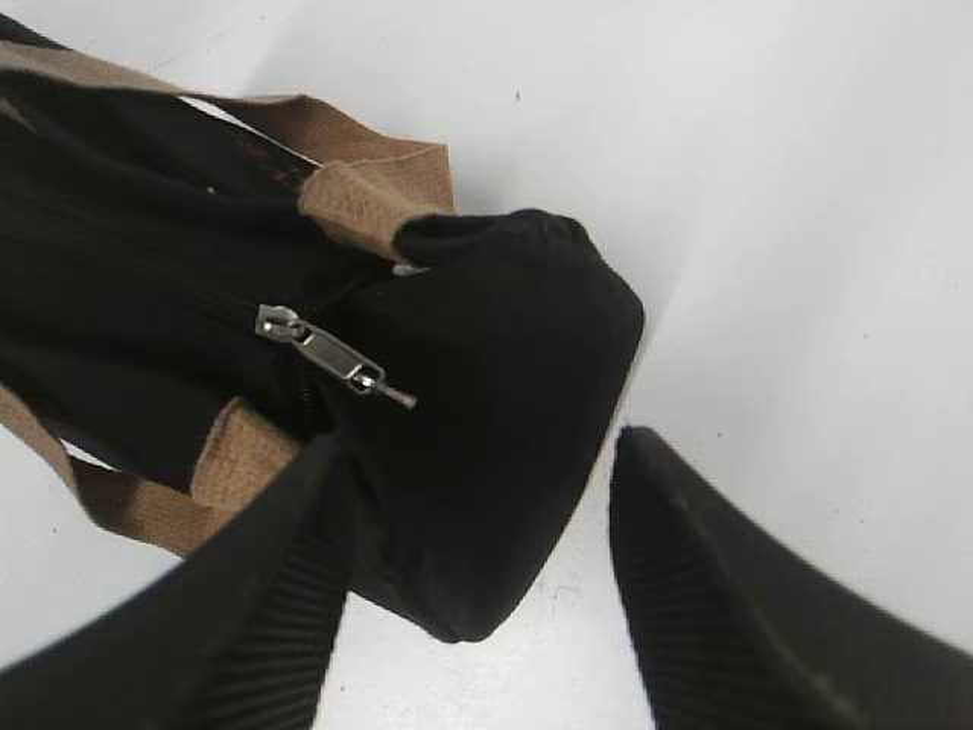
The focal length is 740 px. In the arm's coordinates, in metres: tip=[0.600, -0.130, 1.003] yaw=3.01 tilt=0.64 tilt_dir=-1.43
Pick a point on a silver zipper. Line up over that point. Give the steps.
Silver zipper: pixel (278, 323)
Spot straight below the gripper: (570, 481)
Gap right in the image ≈ -0.051 m
Gap up in the image ≈ 0.037 m
Image right, in the arm's axes = (cos(yaw), sin(yaw)) = (cos(3.01), sin(3.01)) = (-0.991, 0.131)
Image up, in the arm's axes = (-sin(yaw), cos(yaw)) = (-0.131, -0.991)
Move = gap right * image right + gap up * image up = -0.051 * (-0.991, 0.131) + 0.037 * (-0.131, -0.991) = (0.046, -0.043) m
Target = tip + move = (0.600, -0.130) + (0.046, -0.043) = (0.646, -0.173) m
Distance to move = sqrt(0.046^2 + (-0.043)^2) = 0.063 m
Lined up before moving (within 0.02 m)? 0.063 >= 0.02, so no
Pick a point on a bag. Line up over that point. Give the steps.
Bag: pixel (215, 307)
Spot straight below the gripper: (570, 481)
Gap right in the image ≈ -0.067 m
Gap up in the image ≈ 0.042 m
Image right, in the arm's axes = (cos(yaw), sin(yaw)) = (cos(3.01), sin(3.01)) = (-0.991, 0.131)
Image up, in the arm's axes = (-sin(yaw), cos(yaw)) = (-0.131, -0.991)
Move = gap right * image right + gap up * image up = -0.067 * (-0.991, 0.131) + 0.042 * (-0.131, -0.991) = (0.061, -0.050) m
Target = tip + move = (0.600, -0.130) + (0.061, -0.050) = (0.661, -0.180) m
Distance to move = sqrt(0.061^2 + (-0.050)^2) = 0.079 m
Lined up before moving (within 0.02 m)? 0.079 >= 0.02, so no
